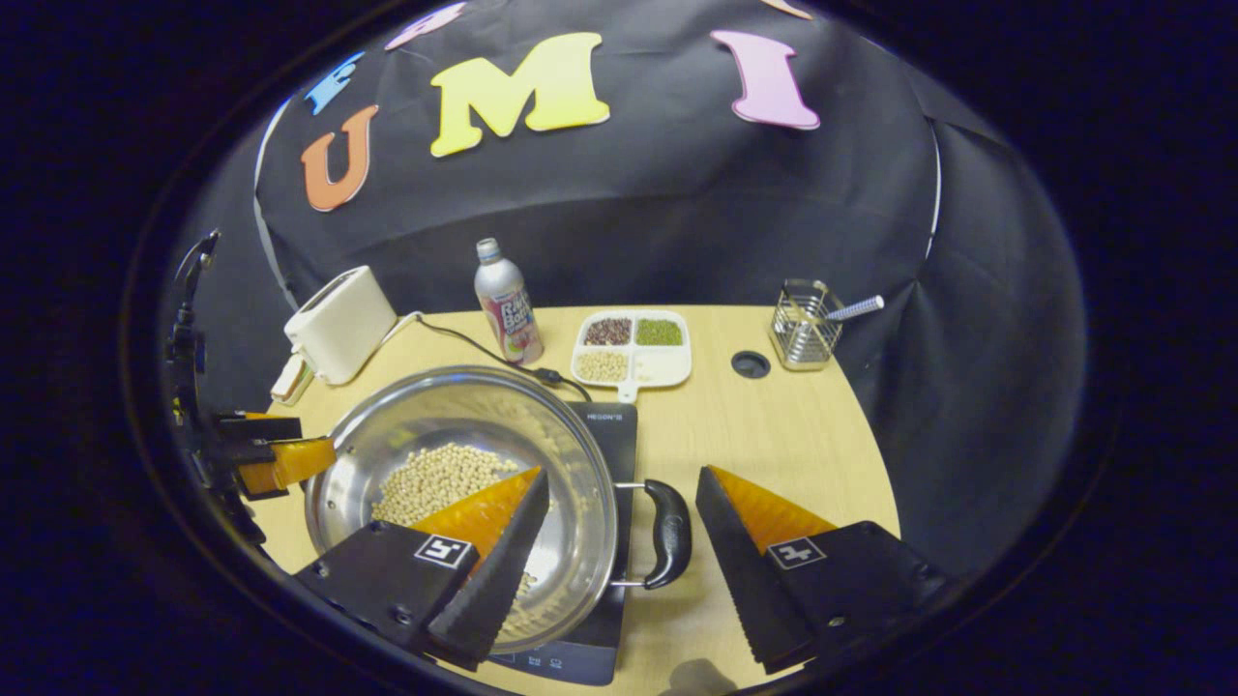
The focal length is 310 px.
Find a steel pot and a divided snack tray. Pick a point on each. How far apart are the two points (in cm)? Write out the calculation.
Steel pot: at (479, 407), depth ≈ 25.8 cm
Divided snack tray: at (660, 363), depth ≈ 40.2 cm
Gap in the image plane ≈ 18.3 cm
Depth gap = 40.2 - 25.8 = 14.4 cm
Total distance = √(gap in the image plane² + depth gap²) = √(18.3² + 14.4²) = 23.3 cm
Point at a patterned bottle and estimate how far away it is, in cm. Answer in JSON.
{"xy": [496, 281], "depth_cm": 35.7}
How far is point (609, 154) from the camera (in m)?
0.422
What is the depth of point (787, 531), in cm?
7.7
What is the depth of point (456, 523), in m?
0.085
